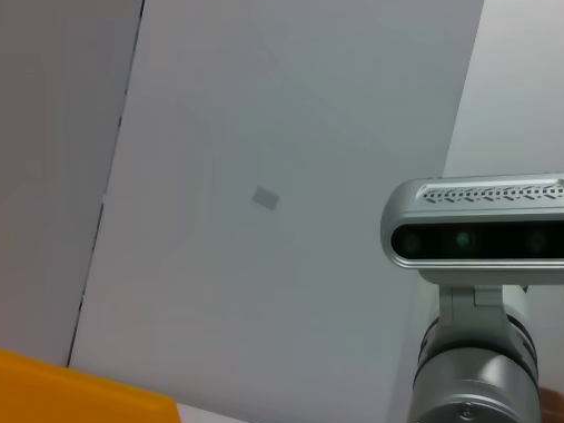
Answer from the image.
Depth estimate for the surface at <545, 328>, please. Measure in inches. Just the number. 104.5
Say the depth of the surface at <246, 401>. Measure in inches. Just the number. 32.8
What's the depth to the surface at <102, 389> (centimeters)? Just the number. 49.4
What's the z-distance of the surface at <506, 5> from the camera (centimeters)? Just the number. 220.5
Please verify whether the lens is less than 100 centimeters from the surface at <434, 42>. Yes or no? Yes
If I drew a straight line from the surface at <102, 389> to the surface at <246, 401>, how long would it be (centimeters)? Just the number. 36.6
